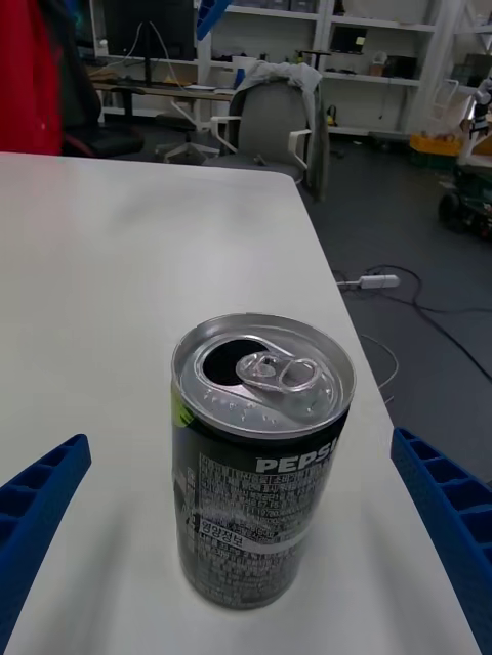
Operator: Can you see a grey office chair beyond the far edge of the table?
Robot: Yes, there is a grey office chair beyond the table.
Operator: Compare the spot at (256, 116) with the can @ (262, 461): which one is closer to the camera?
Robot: the can @ (262, 461)
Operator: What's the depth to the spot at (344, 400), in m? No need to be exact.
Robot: 0.1 metres
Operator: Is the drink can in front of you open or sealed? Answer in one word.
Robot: Open
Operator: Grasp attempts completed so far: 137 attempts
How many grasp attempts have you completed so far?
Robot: I have completed 137 grasp attempts so far.
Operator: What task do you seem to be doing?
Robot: I seem to be lining up my gripper to grasp the drink can on the white table.
